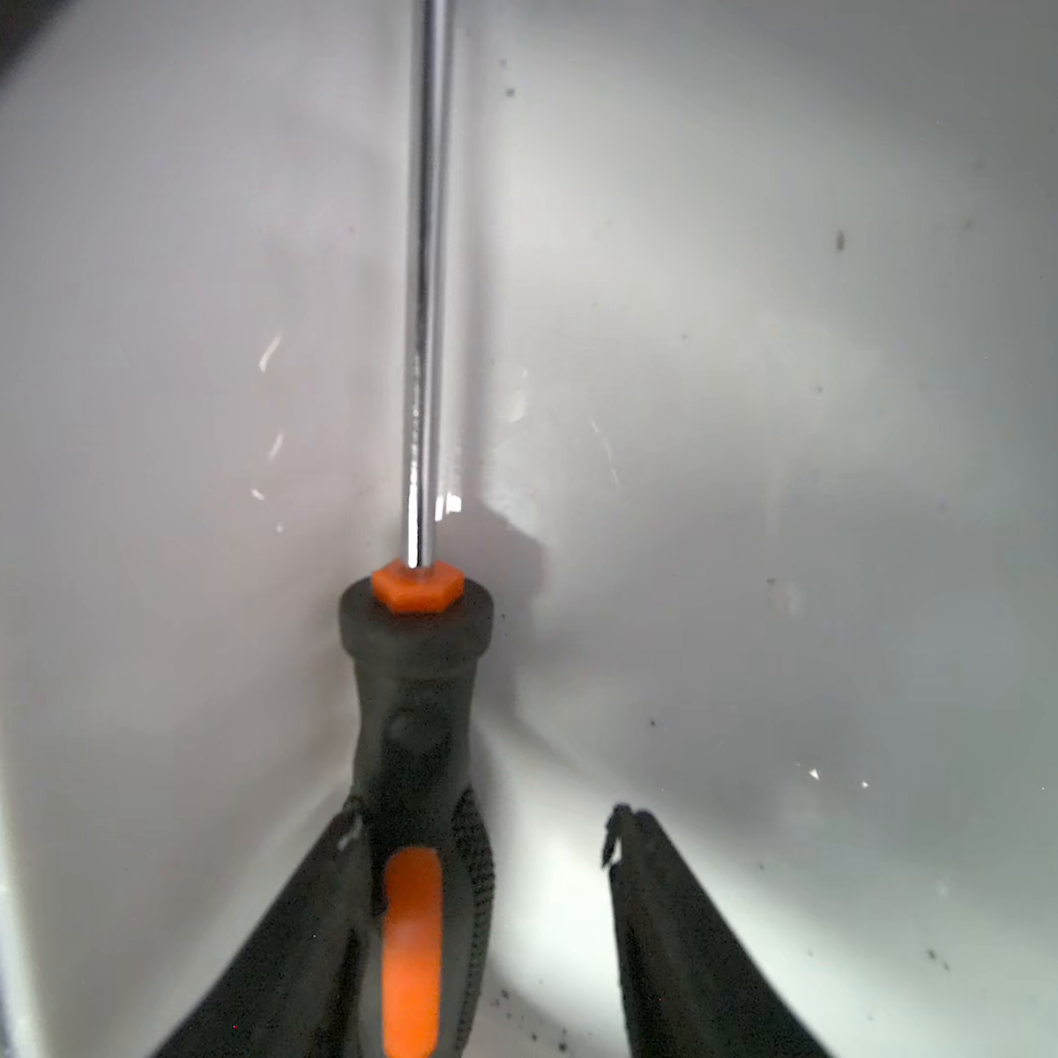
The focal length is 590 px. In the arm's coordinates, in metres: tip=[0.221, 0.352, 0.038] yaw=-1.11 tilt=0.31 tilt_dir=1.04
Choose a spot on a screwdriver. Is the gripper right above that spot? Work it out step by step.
Screwdriver: pixel (416, 614)
Spot straight below the gripper: (508, 769)
Gap right in the image ≈ -0.013 m
Gap up in the image ≈ 0.035 m
Image right, in the arm's axes = (cos(yaw), sin(yaw)) = (cos(-1.11), sin(-1.11)) = (0.445, -0.896)
Image up, in the arm's axes = (-sin(yaw), cos(yaw)) = (0.896, 0.445)
Move = gap right × image right + gap up × image up = -0.013 × (0.445, -0.896) + 0.035 × (0.896, 0.445) = (0.026, 0.027) m
Goal = tip + move = (0.221, 0.352) + (0.026, 0.027) = (0.247, 0.379) m
Length of the move = √(0.026² + 0.027²) = 0.037 m
Lined up (within 0.02 m)? 0.037 ≥ 0.02, so no
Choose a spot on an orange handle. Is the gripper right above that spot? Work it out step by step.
Orange handle: pixel (410, 872)
Spot straight below the gripper: (508, 769)
Gap right in the image ≈ -0.012 m
Gap up in the image ≈ -0.001 m
Image right, in the arm's axes = (cos(yaw), sin(yaw)) = (cos(-1.11), sin(-1.11)) = (0.445, -0.896)
Image up, in the arm's axes = (-sin(yaw), cos(yaw)) = (0.896, 0.445)
Move = gap right × image right + gap up × image up = -0.012 × (0.445, -0.896) + (-0.001) × (0.896, 0.445) = (-0.006, 0.010) m
Goal = tip + move = (0.221, 0.352) + (-0.006, 0.010) = (0.215, 0.362) m
Length of the move = √((-0.006)² + 0.010²) = 0.012 m
Lined up (within 0.02 m)? 0.012 < 0.02, so yes
